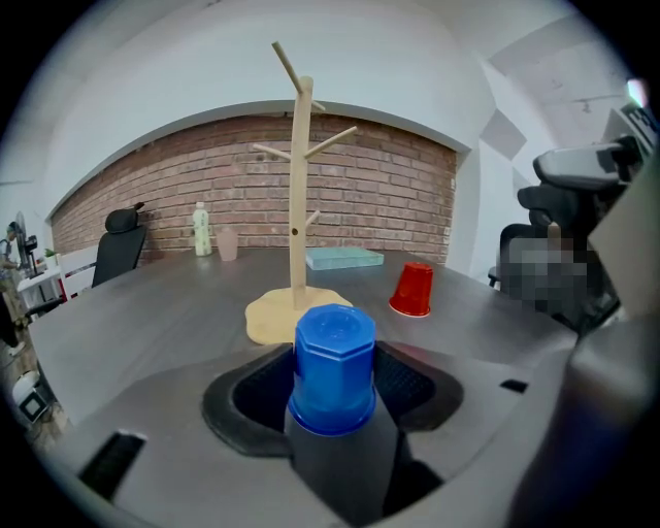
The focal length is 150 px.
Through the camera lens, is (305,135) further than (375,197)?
No

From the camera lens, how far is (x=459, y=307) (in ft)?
0.83

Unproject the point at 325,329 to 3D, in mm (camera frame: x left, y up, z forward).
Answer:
(4, -38, 87)

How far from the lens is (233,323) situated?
0.19 meters

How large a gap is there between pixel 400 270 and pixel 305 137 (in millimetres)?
440

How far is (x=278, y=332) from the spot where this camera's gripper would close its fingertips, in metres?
0.10

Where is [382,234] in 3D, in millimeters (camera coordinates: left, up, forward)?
(-267, 157, 798)

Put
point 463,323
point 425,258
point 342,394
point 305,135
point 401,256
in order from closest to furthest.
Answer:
point 342,394 < point 305,135 < point 463,323 < point 401,256 < point 425,258

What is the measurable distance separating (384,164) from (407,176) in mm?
151

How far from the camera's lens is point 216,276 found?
1.140 ft

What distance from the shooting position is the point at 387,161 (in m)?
0.70

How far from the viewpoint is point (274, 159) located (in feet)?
2.09

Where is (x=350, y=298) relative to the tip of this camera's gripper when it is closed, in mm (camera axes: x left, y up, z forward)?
(-26, -12, 178)

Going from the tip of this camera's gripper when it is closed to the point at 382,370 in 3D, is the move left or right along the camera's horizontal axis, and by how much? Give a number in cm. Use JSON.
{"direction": "right", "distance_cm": 2.1}

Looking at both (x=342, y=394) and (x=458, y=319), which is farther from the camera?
(x=458, y=319)

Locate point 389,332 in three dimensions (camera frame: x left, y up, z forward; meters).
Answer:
(-0.079, -0.094, 0.196)

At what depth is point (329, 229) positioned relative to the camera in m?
0.76

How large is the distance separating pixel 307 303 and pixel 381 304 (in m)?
0.13

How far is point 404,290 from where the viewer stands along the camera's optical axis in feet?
0.78

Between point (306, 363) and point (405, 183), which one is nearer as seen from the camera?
point (306, 363)

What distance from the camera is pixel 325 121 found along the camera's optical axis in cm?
60.6

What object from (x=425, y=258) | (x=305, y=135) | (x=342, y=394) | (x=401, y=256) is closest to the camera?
(x=342, y=394)

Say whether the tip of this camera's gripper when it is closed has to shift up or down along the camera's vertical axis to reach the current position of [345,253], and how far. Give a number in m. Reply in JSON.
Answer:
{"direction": "up", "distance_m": 0.090}

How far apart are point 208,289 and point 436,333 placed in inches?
16.85

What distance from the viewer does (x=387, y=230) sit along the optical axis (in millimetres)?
795

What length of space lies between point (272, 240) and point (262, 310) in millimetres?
590

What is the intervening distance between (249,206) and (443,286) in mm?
843
